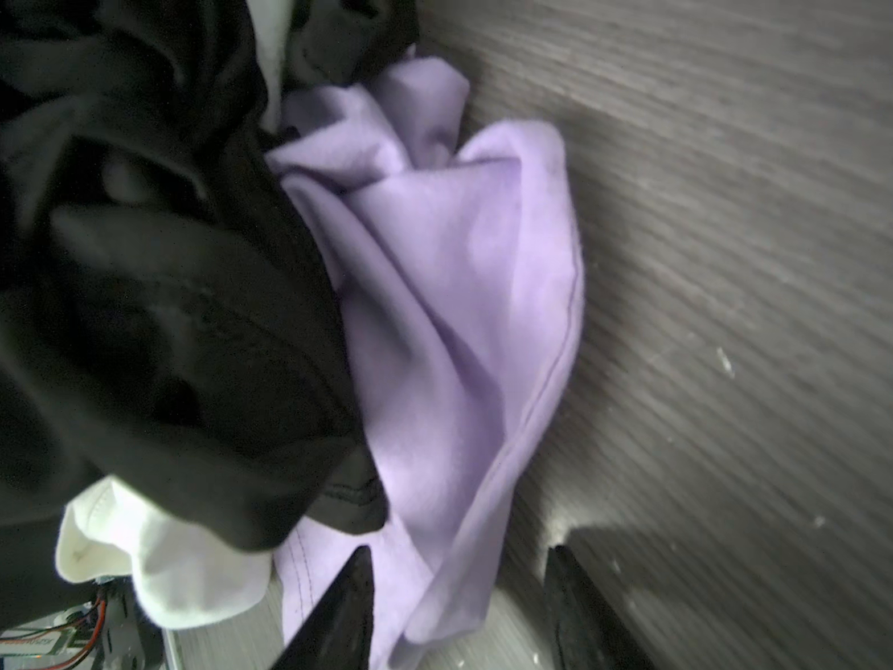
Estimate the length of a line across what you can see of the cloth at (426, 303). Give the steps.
Actual span ≈ 13.9 cm
Edge pixels: (421, 58), (434, 642)
Span in the image = √((434 - 421)² + (642 - 58)²) = 584 px
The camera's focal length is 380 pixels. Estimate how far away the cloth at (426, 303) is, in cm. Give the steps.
Depth = focal length · actual span / span in the image = 380 · 13.9 / 584 = 9.0 cm
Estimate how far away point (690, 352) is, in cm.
8.2
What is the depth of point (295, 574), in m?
0.156
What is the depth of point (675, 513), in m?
0.082
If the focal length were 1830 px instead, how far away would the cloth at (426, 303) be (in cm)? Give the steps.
Depth = focal length · actual span / span in the image = 1830 · 13.9 / 584 = 43.6 cm
